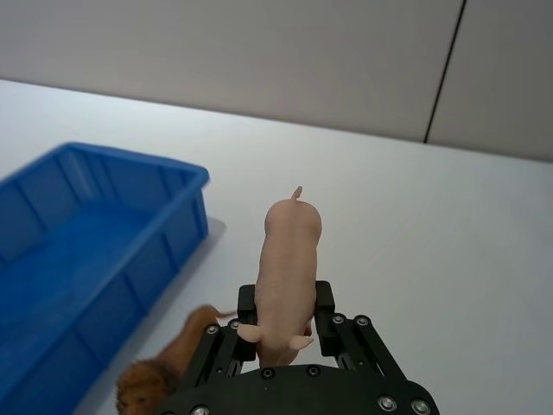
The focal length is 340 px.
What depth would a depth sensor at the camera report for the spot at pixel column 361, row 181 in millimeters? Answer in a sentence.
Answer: Along the camera's viewing axis, the spot at pixel column 361, row 181 is 414 mm out.
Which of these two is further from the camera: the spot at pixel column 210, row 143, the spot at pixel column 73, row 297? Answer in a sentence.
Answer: For the spot at pixel column 210, row 143 versus the spot at pixel column 73, row 297, the deeper object is the spot at pixel column 210, row 143.
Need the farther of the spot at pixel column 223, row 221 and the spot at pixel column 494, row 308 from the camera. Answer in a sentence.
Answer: Comparing the spot at pixel column 223, row 221 with the spot at pixel column 494, row 308, the object at greater depth is the spot at pixel column 223, row 221.
